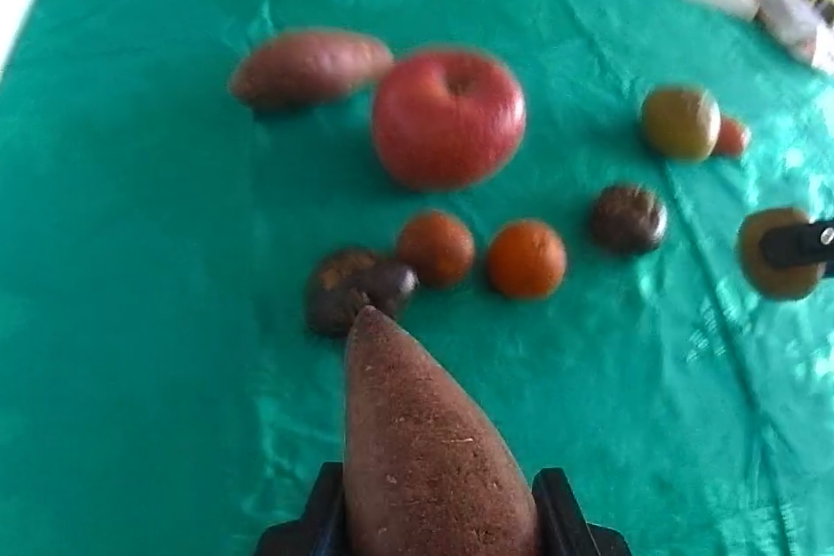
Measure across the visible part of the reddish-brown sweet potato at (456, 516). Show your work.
Actual size ≈ 3.6 cm
Opposite edges: (348, 527), (535, 508)
Size in pixels = √((535 - 348)² + (527 - 508)²) = 188 px
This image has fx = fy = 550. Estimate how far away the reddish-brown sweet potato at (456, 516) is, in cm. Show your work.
Distance = focal length · actual size / size in pixels = 550 · 3.6 / 188 = 10.5 cm
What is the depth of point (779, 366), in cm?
27.3
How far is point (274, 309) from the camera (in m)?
0.209
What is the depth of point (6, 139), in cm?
20.5
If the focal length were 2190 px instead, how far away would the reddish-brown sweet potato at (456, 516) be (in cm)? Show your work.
Distance = focal length · actual size / size in pixels = 2190 · 3.6 / 188 = 41.9 cm
